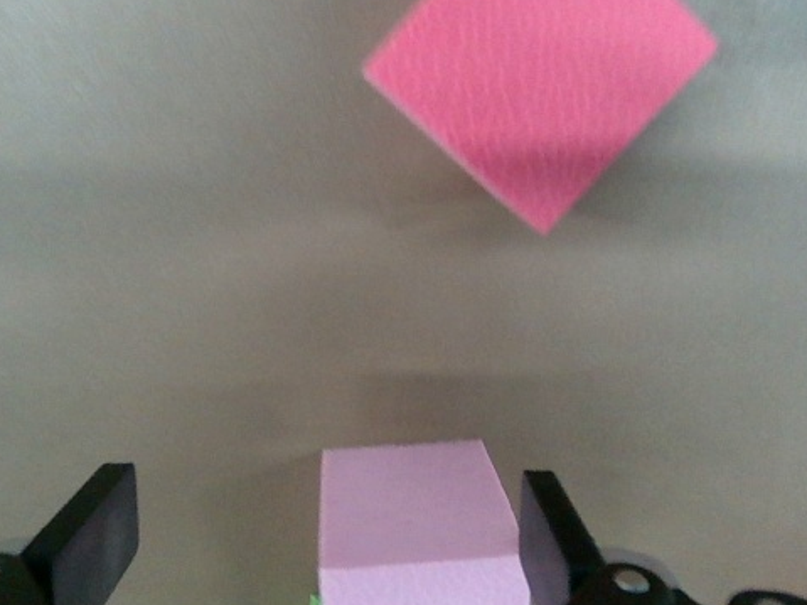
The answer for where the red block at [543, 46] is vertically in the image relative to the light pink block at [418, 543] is up.
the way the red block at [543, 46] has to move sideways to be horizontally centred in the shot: left.
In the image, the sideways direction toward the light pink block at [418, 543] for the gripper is right.
